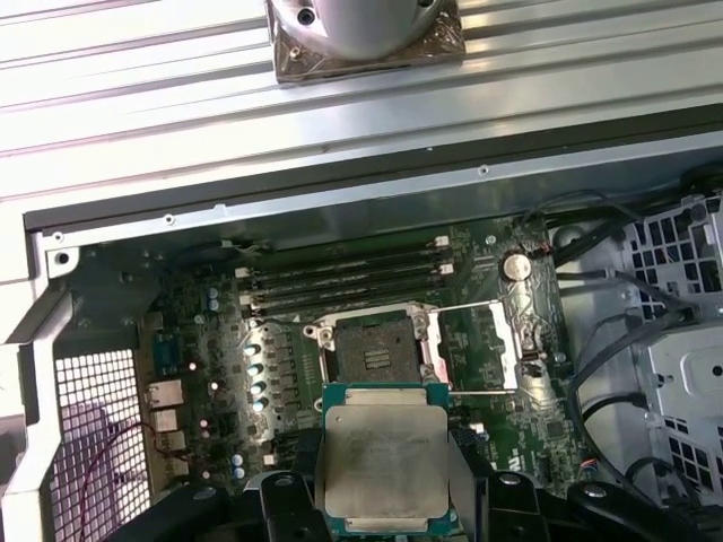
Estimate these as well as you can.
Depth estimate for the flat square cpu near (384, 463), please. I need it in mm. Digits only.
154
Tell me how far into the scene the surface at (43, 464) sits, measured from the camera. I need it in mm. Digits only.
195
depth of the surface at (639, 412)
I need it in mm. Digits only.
340
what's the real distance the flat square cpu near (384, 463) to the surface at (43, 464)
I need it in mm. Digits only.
154
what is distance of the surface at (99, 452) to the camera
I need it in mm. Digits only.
250
